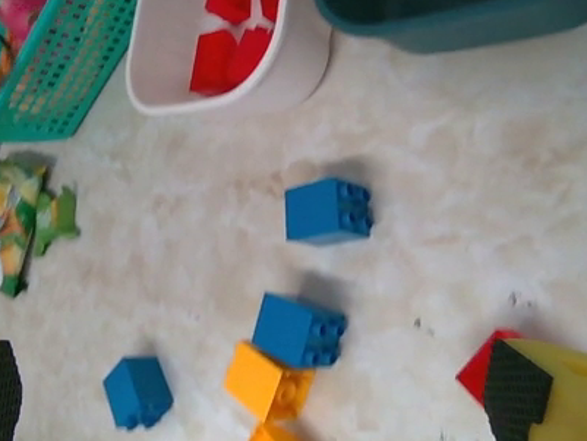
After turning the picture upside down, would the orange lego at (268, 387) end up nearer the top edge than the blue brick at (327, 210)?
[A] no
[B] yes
[B] yes
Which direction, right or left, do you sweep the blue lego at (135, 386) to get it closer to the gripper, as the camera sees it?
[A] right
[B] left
[A] right
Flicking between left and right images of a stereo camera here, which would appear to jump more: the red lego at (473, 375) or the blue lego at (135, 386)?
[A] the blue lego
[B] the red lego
[B] the red lego
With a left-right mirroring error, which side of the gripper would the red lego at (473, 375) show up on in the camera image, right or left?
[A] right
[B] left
[B] left
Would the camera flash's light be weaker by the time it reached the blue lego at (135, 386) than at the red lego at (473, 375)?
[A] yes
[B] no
[A] yes
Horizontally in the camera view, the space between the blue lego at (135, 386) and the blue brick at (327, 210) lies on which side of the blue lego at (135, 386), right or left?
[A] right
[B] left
[A] right
